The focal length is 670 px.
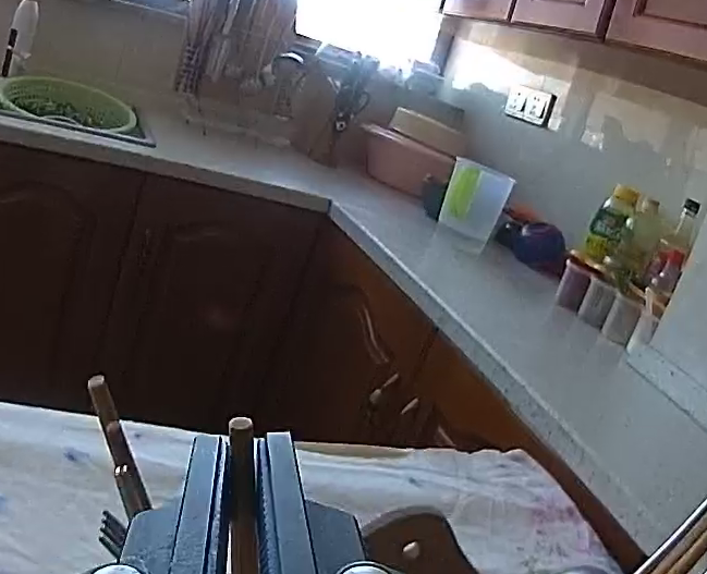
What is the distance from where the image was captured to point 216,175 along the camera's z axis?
1200 mm

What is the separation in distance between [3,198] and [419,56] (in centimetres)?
132.4

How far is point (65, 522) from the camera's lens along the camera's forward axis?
37.2 centimetres

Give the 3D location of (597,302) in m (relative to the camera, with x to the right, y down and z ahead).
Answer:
(0.426, 0.026, 1.117)

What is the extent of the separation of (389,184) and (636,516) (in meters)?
1.246

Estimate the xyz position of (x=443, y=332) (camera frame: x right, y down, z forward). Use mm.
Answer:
(123, 61, 904)

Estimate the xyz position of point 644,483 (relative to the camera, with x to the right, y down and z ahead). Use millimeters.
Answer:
(300, 193, 617)

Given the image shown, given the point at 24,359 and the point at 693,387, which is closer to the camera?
the point at 693,387

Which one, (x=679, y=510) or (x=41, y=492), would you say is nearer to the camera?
(x=41, y=492)

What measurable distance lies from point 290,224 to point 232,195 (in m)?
0.129

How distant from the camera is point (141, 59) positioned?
5.156ft

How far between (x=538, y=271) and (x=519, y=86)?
0.608 m

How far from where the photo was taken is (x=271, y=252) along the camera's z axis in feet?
4.250

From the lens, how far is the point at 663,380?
92.6cm

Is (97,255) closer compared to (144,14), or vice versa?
(97,255)

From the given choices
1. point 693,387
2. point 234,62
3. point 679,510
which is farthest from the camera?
point 234,62

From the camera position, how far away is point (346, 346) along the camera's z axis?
1.158 m

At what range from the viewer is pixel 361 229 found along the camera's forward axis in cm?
117.2

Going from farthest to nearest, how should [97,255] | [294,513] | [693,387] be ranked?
[97,255]
[693,387]
[294,513]

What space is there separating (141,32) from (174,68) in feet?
0.421

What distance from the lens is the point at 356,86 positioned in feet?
5.448

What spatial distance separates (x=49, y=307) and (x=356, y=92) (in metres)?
0.927

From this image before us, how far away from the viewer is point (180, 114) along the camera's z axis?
5.079ft
